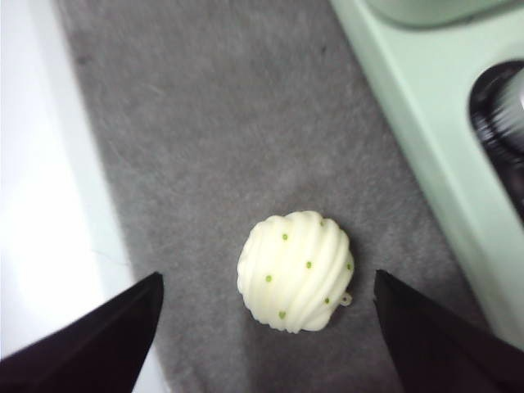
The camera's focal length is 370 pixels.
lens-to-table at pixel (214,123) distance (inches): 8.3
width of the swirled bun (inches): 2.1
the swirled bun at pixel (296,271) to the table at pixel (214,123) dist (inches): 3.9
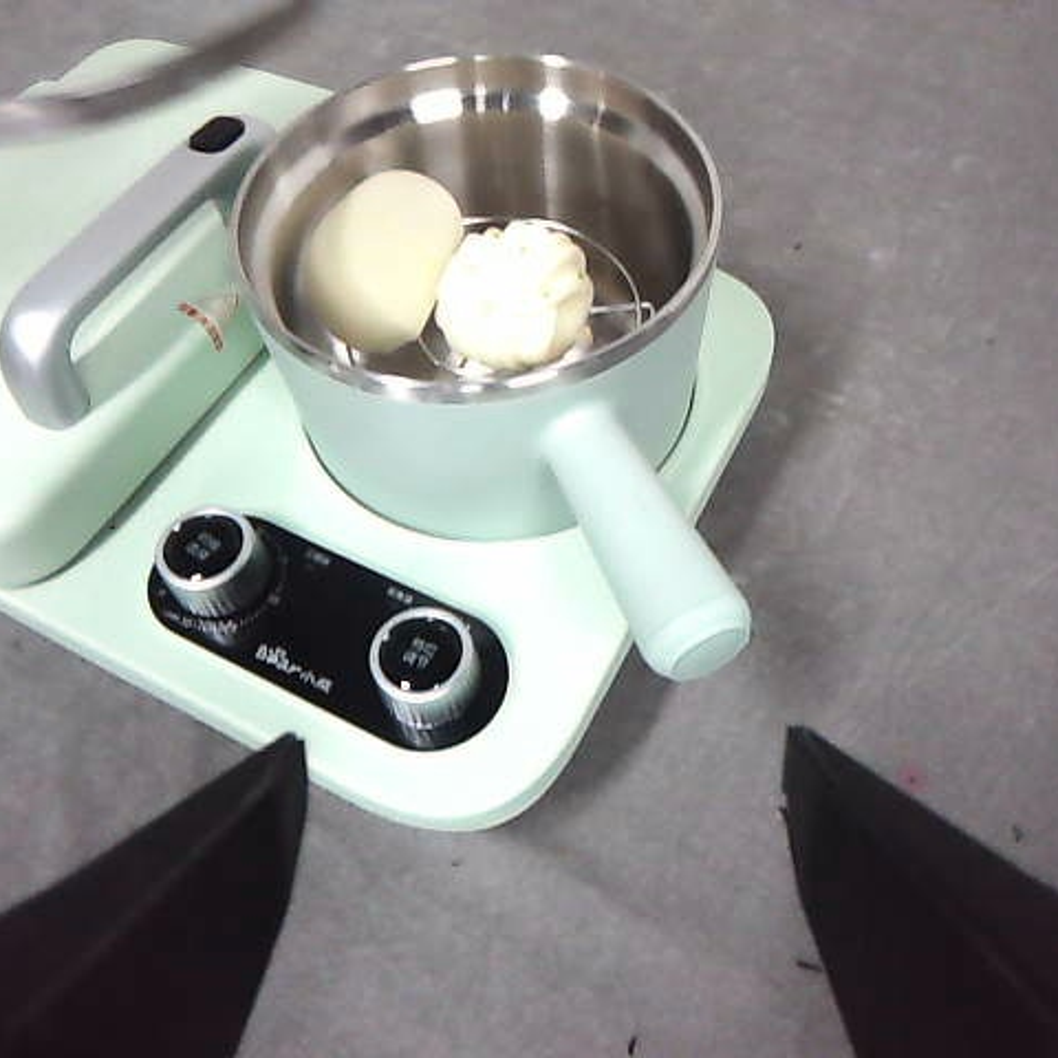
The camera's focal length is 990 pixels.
lens-to-smooth block distance (inches): 13.2
width of the smooth block (inches): 2.5
the smooth block at pixel (380,258) to the steamer at pixel (481,430) dist (inches): 3.3
